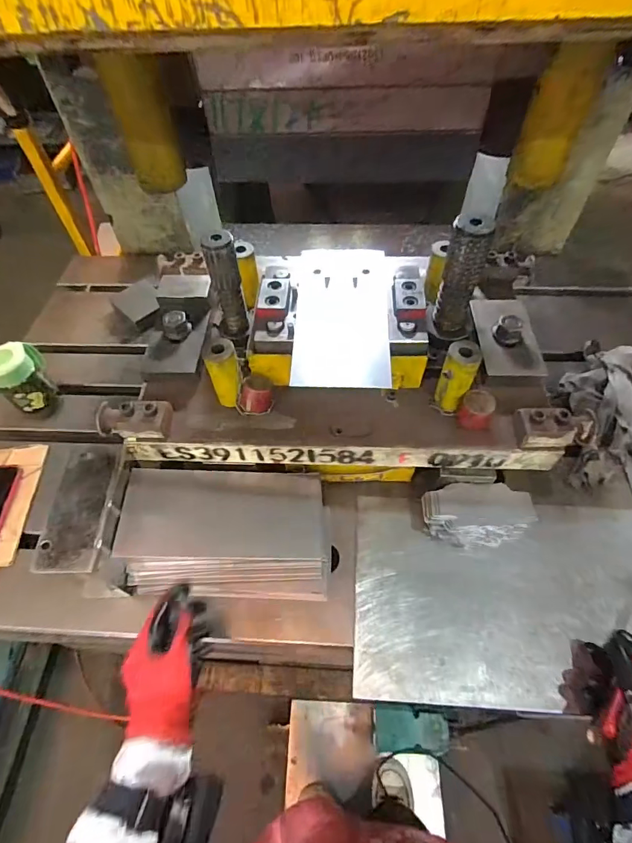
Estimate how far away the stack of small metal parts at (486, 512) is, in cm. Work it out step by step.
Opposite edges: (422, 515), (537, 515)
True size ≈ 15.7 cm
Apparent size = 537 - 422 = 115 px
Focal length ≈ 430 px
Depth = focal length × true size / apparent size = 430 × 15.7 / 115 = 58.7 cm
